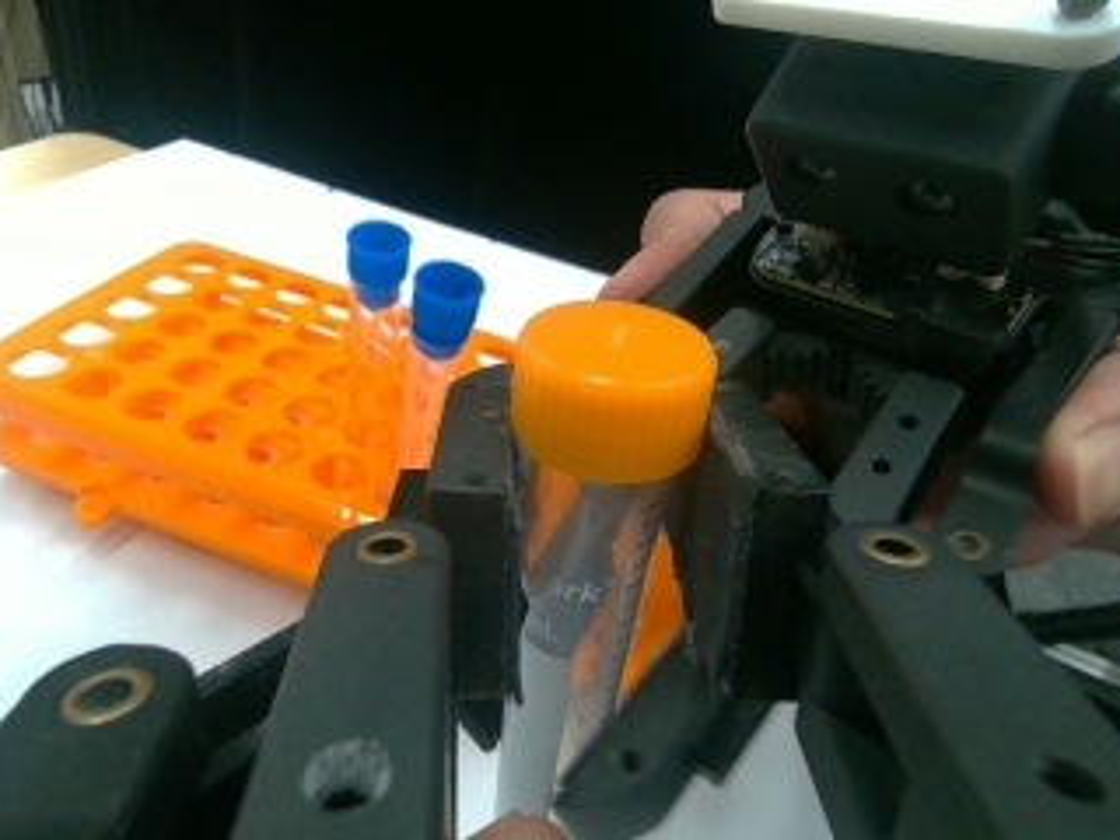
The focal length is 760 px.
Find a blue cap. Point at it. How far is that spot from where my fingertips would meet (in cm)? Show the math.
Where the fingertips would meet: pixel (581, 433), depth ~ 11.2 cm
Blue cap: pixel (376, 236), depth ~ 19.7 cm
Ahead = object depth - fingertip depth = 19.7 - 11.2 = 8.5 cm
Right of the fingertips ~ -4.5 cm
Down from the fingertips ~ -5.0 cm
Distance = sqrt(ahead**2 + right**2 + down**2) = sqrt(8.5**2 + (-4.5)**2 + (-5.0)**2) = 10.8 cm
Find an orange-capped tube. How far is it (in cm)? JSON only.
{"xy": [614, 358], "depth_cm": 8.7}
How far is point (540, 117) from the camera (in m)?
1.065
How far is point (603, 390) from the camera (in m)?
0.083
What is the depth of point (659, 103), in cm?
98.5
